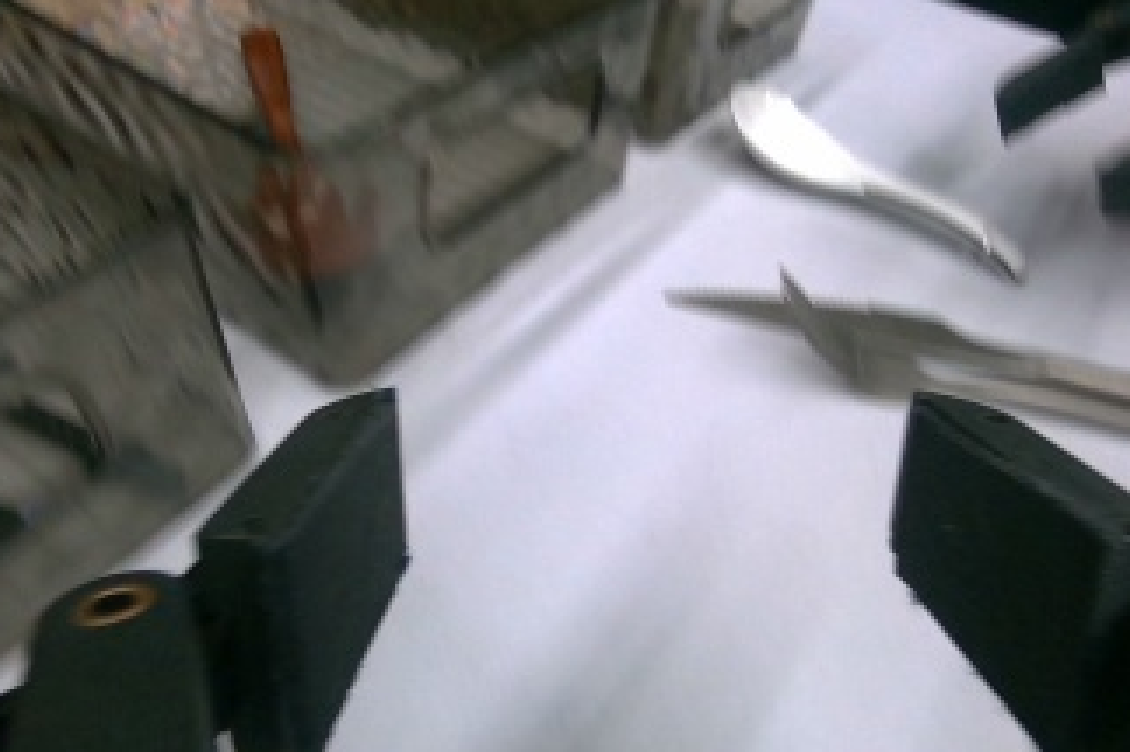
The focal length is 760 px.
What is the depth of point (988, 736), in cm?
17.4
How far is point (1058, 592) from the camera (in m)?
0.071
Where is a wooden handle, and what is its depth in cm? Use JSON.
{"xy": [260, 47], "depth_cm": 31.0}
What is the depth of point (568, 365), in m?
0.231
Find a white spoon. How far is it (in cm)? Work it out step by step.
Position in the image: (799, 152)
Opposite edges: (733, 105), (1014, 281)
Size in pixels = sqrt((1014 - 733)**2 + (281 - 105)**2) = 332 px
Actual size ~ 13.0 cm
Depth = focal length * actual size / size in pixels = 760 * 13.0 / 332 = 29.8 cm
